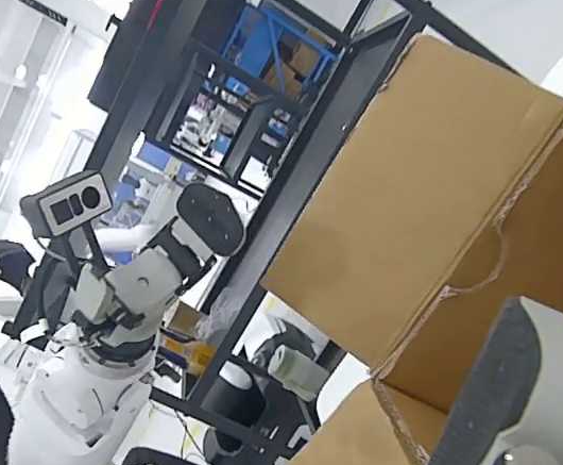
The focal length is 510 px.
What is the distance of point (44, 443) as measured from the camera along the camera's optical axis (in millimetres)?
456

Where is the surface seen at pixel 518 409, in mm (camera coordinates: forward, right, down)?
(77, 36, 27)

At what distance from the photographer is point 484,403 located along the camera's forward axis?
0.282 feet

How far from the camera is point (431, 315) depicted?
0.36 m

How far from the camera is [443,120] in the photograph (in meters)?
0.37

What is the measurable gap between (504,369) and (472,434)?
0.041ft

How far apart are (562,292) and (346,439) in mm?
184

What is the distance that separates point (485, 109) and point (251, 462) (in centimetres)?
128.3

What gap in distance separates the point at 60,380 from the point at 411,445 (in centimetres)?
31.5

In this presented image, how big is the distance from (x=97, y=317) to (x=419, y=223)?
24.7 cm

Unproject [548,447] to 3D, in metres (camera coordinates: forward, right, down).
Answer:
(0.074, 0.039, 0.032)

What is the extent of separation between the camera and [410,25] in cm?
77.9

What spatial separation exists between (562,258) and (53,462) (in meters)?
0.47

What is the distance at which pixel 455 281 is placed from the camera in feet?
1.18

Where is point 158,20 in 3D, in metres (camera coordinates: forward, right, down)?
(0.764, -0.184, -0.305)

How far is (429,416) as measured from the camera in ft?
1.21

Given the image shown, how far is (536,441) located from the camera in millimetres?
74

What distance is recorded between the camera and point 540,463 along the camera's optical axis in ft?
0.23
